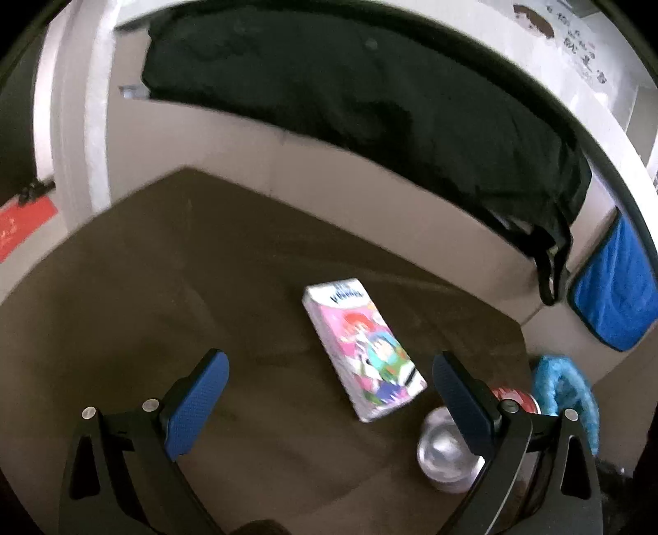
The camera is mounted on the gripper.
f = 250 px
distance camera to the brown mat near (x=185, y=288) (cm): 18.6
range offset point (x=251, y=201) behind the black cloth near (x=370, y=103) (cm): 9.7
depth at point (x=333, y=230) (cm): 31.3
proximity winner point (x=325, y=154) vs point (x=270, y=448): point (x=270, y=448)
